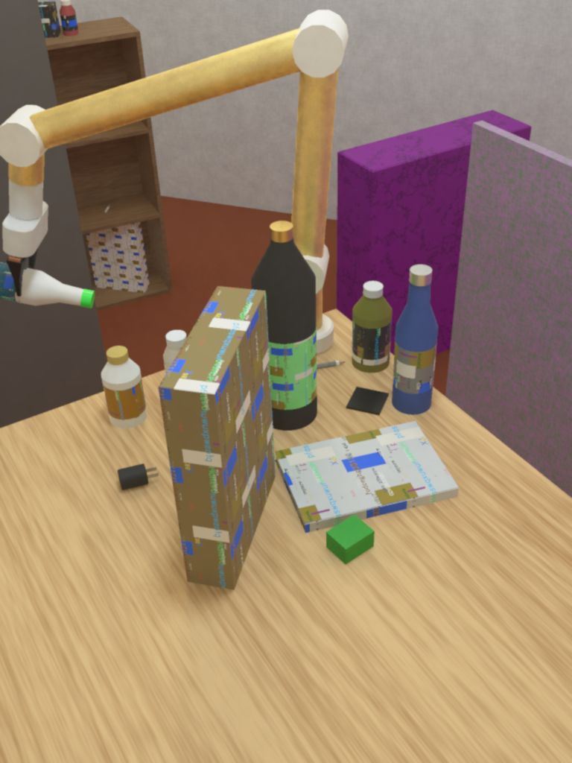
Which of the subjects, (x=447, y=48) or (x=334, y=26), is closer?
(x=334, y=26)

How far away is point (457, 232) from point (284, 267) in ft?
5.483

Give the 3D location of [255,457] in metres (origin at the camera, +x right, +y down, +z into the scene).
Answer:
(-0.037, 0.093, 1.071)

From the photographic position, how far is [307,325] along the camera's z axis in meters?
1.184

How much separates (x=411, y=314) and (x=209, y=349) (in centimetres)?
38.7

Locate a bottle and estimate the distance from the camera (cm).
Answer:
(290, 328), 117.2 cm

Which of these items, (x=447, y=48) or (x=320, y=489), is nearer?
(x=320, y=489)

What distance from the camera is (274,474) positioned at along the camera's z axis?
119.2cm

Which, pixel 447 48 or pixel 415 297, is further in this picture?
pixel 447 48

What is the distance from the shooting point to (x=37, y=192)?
1.347 m

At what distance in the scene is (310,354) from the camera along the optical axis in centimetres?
121.6

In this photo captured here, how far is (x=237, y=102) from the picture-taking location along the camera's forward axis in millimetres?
3612

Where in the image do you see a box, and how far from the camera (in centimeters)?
(220, 434), 90.4 centimeters

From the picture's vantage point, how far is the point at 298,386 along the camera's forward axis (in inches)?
48.56

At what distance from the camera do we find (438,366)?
2886 mm

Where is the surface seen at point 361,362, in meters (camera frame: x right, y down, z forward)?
(0.120, -0.030, 1.381)

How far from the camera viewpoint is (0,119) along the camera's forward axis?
2048 millimetres

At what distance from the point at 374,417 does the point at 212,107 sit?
269.9 cm

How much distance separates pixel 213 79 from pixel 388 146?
1.415 m
